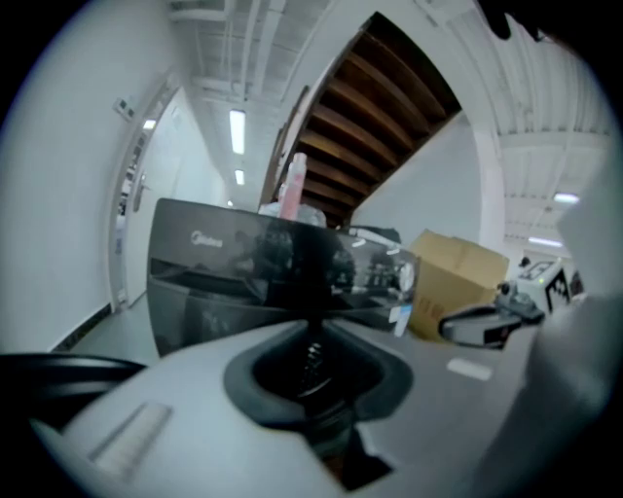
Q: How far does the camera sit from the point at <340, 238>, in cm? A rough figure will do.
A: About 23 cm from the camera.
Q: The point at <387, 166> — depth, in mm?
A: Looks like 1590 mm.
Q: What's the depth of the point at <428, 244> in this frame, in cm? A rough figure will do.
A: That's 75 cm.
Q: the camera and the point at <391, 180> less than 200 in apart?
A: Yes
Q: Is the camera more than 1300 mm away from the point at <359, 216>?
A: Yes
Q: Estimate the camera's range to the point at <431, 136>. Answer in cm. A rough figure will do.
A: Looks like 109 cm.
